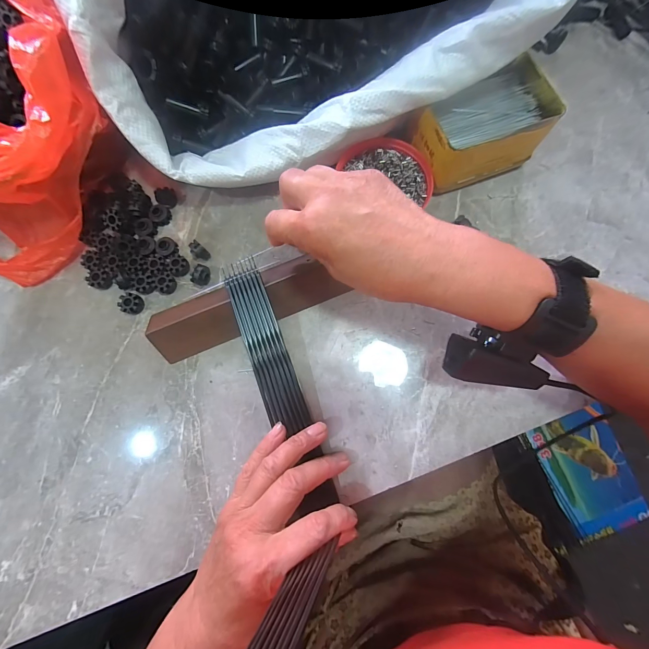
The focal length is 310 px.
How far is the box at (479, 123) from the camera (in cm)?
29.2
